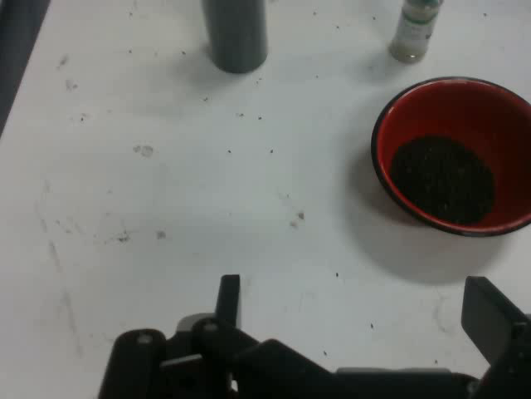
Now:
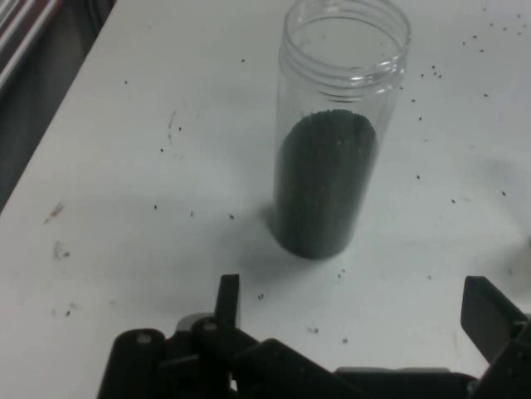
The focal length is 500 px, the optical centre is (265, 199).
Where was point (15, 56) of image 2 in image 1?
out of view
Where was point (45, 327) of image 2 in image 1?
[69, 129]
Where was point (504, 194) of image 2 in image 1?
[373, 17]
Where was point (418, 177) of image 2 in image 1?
[314, 13]
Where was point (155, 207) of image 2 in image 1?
[130, 52]
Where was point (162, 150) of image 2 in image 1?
[130, 13]
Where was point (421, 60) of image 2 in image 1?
out of view
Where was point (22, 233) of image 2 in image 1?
[43, 77]
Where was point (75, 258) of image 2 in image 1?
[81, 88]
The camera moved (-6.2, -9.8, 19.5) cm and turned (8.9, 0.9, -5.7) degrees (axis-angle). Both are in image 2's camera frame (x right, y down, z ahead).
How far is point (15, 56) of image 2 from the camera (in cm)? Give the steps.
In image 1: out of view, so can't triangulate
Estimated depth ≈ 60.7 cm
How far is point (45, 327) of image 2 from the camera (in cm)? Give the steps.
In image 1: (69, 129)
Lens distortion: small
Corrected for the turn = (69, 129) rotated by (-8.9, -0.9, 5.7) degrees = (66, 187)
Shift in y = 187 - 327 = -140 px
Pixels from centre = 187 - 199 = -12 px
Depth = (focal length · move down - pixels from centre · move ahead) / shift = (500 · (-9.8) - (-12) · 19.5) / (-140) = (-4900 - (-234)) / (-140) = -4666 / (-140) = 33.3 cm
